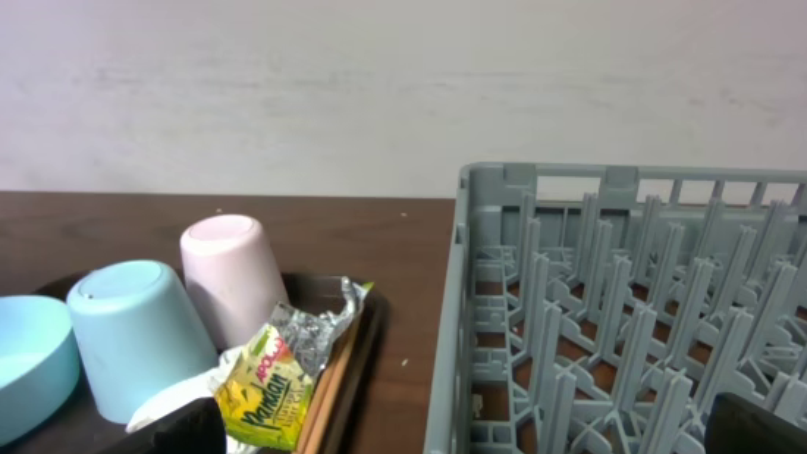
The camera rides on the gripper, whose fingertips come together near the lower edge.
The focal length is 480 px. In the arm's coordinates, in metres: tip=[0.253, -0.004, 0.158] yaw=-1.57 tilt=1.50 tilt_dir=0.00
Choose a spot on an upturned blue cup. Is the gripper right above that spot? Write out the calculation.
Upturned blue cup: pixel (132, 338)
Where the gripper would land: below the image
Offset right in the image ~ -0.196 m
Offset up in the image ~ 0.153 m
Image right, in the arm's axes = (cos(yaw), sin(yaw)) = (cos(-1.57), sin(-1.57)) = (0.001, -1.000)
Image up, in the arm's axes = (-sin(yaw), cos(yaw)) = (1.000, 0.001)
Move = offset right * image right + offset up * image up = -0.196 * (0.001, -1.000) + 0.153 * (1.000, 0.001) = (0.153, 0.196) m
New position = tip + move = (0.253, -0.004) + (0.153, 0.196) = (0.406, 0.192) m
Length of the move = sqrt(0.153**2 + 0.196**2) = 0.249 m
Lined up (within 0.02 m)? 0.249 >= 0.02, so no
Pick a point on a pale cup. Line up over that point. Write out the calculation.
Pale cup: pixel (232, 279)
Where the gripper would land: below the image
Offset right in the image ~ -0.166 m
Offset up in the image ~ 0.219 m
Image right, in the arm's axes = (cos(yaw), sin(yaw)) = (cos(-1.57), sin(-1.57)) = (0.001, -1.000)
Image up, in the arm's axes = (-sin(yaw), cos(yaw)) = (1.000, 0.001)
Move = offset right * image right + offset up * image up = -0.166 * (0.001, -1.000) + 0.219 * (1.000, 0.001) = (0.219, 0.166) m
New position = tip + move = (0.253, -0.004) + (0.219, 0.166) = (0.472, 0.162) m
Length of the move = sqrt(0.219**2 + 0.166**2) = 0.275 m
Lined up already (within 0.02 m)? 0.275 >= 0.02, so no
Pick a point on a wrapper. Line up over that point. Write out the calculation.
Wrapper: pixel (272, 395)
Where the gripper would land: below the image
Offset right in the image ~ -0.123 m
Offset up in the image ~ 0.154 m
Image right, in the arm's axes = (cos(yaw), sin(yaw)) = (cos(-1.57), sin(-1.57)) = (0.001, -1.000)
Image up, in the arm's axes = (-sin(yaw), cos(yaw)) = (1.000, 0.001)
Move = offset right * image right + offset up * image up = -0.123 * (0.001, -1.000) + 0.154 * (1.000, 0.001) = (0.154, 0.123) m
New position = tip + move = (0.253, -0.004) + (0.154, 0.123) = (0.407, 0.119) m
Length of the move = sqrt(0.154**2 + 0.123**2) = 0.197 m
Lined up already (within 0.02 m)? 0.197 >= 0.02, so no
